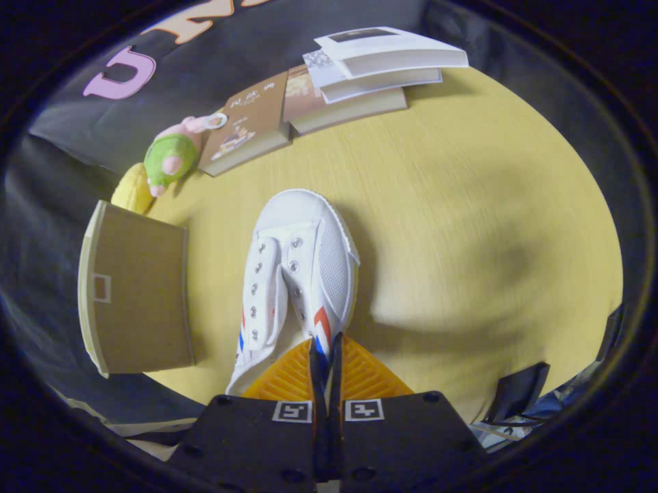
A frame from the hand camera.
**Report the depth value at the white shoe at pixel column 295, row 274. (Unit: inches)**
About 6.2 inches

**Which is nearer to the camera, would you say: the spot at pixel column 403, row 331 or the spot at pixel column 384, row 226?**
The spot at pixel column 403, row 331

**When you look at this photo, can you tell me which of the two, the spot at pixel column 145, row 194 or the spot at pixel column 410, row 406, is positioned farther away from the camera that took it?**
The spot at pixel column 145, row 194

**Camera distance of the spot at pixel column 309, row 283, in inches?**
About 5.8 inches

**Estimate the distance that separates the spot at pixel column 309, row 283 and the white shoe at pixel column 295, row 274. (Unit: inches)**
About 0.6 inches

**Distance of the spot at pixel column 316, row 107 from the lens, in inches?**
About 10.0 inches

**The spot at pixel column 504, row 312 — depth, in inches?**
About 6.3 inches

**So how far is the spot at pixel column 403, row 331 from the spot at pixel column 145, row 194, in inches?**
About 26.4 inches

